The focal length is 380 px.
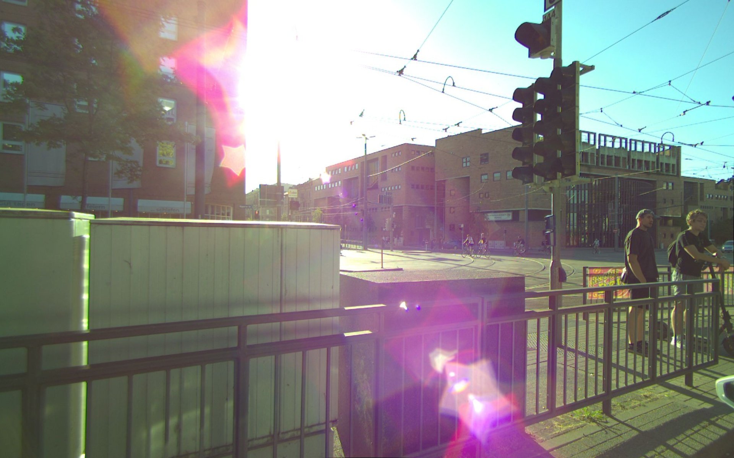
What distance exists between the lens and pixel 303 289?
35.4ft

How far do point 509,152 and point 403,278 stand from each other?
8651 mm

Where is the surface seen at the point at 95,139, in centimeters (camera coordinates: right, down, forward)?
(-791, -255, 1085)

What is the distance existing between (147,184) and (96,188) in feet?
9.03

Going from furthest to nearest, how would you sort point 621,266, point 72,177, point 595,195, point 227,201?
1. point 595,195
2. point 227,201
3. point 72,177
4. point 621,266

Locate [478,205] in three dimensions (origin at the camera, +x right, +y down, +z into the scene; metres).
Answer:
(20.02, -4.55, 69.16)

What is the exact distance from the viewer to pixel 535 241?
204 feet

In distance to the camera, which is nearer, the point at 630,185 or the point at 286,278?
the point at 286,278

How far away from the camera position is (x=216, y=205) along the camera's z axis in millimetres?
28003

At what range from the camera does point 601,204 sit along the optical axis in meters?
65.1

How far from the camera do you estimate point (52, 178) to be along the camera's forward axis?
61.7 feet

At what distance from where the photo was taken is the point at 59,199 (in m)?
22.2

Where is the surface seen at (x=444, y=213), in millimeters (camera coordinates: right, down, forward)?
(14972, -3447, 75878)

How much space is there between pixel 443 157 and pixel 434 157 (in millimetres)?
2526

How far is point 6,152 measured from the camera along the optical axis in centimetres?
2133

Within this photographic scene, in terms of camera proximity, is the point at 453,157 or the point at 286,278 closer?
the point at 286,278

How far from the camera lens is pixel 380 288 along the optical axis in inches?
428

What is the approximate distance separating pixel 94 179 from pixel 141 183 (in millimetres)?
2498

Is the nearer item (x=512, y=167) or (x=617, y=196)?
(x=512, y=167)

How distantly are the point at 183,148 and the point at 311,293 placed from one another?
15.9 metres

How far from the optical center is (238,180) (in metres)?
27.5

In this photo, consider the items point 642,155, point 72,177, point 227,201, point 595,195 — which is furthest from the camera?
point 642,155

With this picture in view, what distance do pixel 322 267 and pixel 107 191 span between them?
15.5 m
